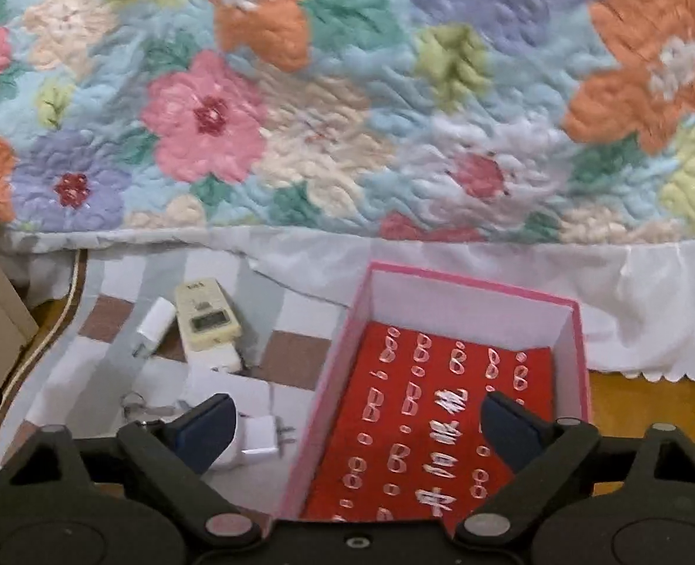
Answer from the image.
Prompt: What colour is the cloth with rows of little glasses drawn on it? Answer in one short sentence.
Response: The cloth is red.

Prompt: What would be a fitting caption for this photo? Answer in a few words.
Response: Open box beside chargers and floral quilt

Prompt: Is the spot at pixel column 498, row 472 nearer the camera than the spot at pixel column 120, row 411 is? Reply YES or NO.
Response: YES

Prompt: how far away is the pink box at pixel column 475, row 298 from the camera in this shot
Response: 41.3 cm

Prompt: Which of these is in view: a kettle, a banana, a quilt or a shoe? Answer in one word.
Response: Quilt

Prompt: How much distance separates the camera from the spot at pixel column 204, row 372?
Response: 41.2 cm

